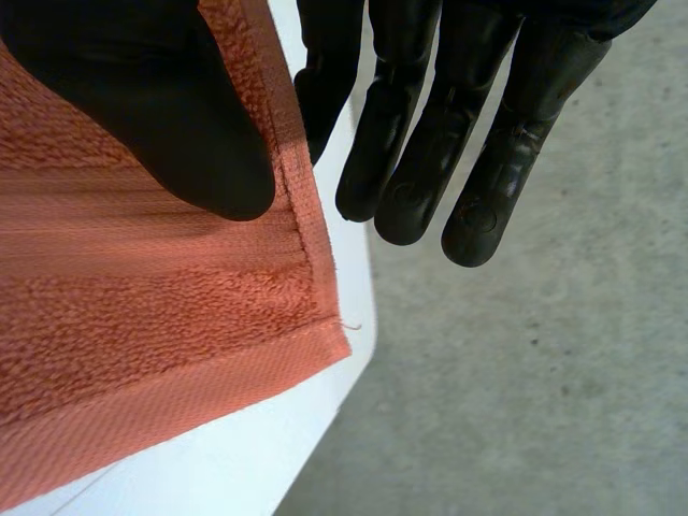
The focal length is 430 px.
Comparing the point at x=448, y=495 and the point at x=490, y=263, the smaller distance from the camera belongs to the point at x=490, y=263.
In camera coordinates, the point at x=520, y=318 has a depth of 54.1 cm.
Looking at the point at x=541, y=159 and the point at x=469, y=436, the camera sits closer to the point at x=541, y=159.
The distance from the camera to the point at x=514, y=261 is 52.8 cm.
